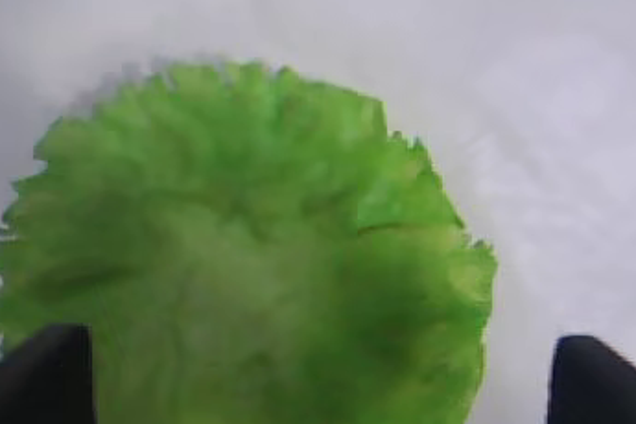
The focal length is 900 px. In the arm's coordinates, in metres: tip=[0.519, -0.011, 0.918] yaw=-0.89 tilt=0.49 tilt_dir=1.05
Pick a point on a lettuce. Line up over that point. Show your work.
Lettuce: at (277, 279)
Spot straight below the gripper: (392, 332)
Error right in the image: about -0.027 m
Error up in the image: about 0.011 m
Image right, in the arm's axes = (cos(yaw), sin(yaw)) = (cos(-0.89), sin(-0.89)) = (0.629, -0.777)
Image up, in the arm's axes = (-sin(yaw), cos(yaw)) = (0.777, 0.629)
Move = error right * image right + error up * image up = -0.027 * (0.629, -0.777) + 0.011 * (0.777, 0.629) = (-0.008, 0.028) m
Target = tip + move = (0.519, -0.011) + (-0.008, 0.028) = (0.511, 0.017) m
Distance to move = sqrt((-0.008)^2 + 0.028^2) = 0.029 m
Lined up to begin with (within 0.02 m)? 0.029 >= 0.02, so no
